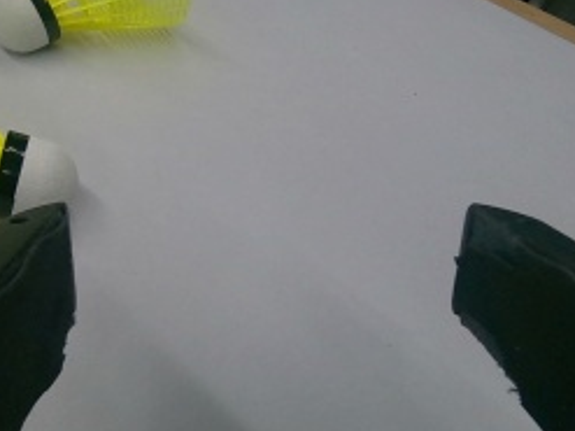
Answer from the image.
(1) So which is further, the spot at column 471, row 299 or the spot at column 494, row 43?
A: the spot at column 494, row 43
B: the spot at column 471, row 299
Solution: A
(2) Estimate the true distance between the spot at column 389, row 10 and the spot at column 471, row 299.
A: 27.5 cm
B: 14.0 cm
C: 106.5 cm
D: 54.1 cm
Solution: A
(3) Report the point-to-point distance between the spot at column 464, row 189 and the spot at column 494, row 43.
A: 15.6 cm
B: 10.5 cm
Solution: A
(4) What is the depth value of the spot at column 105, row 164?
A: 29.6 cm
B: 17.5 cm
Solution: B
